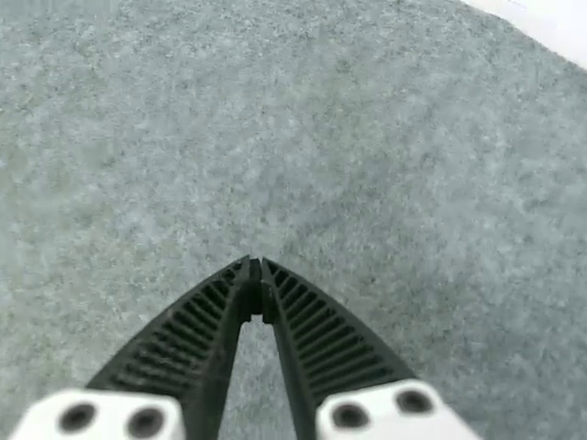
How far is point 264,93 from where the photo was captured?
221 millimetres

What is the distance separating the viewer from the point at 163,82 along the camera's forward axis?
22.6cm

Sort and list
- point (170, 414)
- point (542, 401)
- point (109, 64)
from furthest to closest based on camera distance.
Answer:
point (109, 64) > point (542, 401) > point (170, 414)

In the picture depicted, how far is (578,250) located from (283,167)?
13.7 cm

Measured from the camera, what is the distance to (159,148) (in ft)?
0.689

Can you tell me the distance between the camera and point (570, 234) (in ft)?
0.614

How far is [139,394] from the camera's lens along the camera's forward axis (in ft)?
0.257

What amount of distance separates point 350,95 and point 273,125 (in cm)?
4.4

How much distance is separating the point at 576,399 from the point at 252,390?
0.416 ft

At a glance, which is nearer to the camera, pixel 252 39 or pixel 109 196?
pixel 109 196

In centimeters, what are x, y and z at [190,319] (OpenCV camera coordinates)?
(-2.4, 2.6, 10.1)

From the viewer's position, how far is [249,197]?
197 mm

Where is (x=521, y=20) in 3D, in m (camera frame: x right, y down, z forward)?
(0.130, -0.108, 0.232)

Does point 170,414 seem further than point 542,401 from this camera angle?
No

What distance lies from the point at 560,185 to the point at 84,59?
0.254m

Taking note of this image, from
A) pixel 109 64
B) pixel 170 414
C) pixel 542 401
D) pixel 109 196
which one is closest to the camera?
pixel 170 414

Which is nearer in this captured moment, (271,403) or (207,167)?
(271,403)

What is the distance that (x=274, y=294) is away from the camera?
0.376ft

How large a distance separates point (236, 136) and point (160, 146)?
3.9cm

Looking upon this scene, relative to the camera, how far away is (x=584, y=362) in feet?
0.549

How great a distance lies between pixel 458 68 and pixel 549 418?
0.170 m

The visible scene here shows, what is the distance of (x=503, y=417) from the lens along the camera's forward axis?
16.0cm

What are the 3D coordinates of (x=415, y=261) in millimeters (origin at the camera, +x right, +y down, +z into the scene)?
(56, 21, 184)
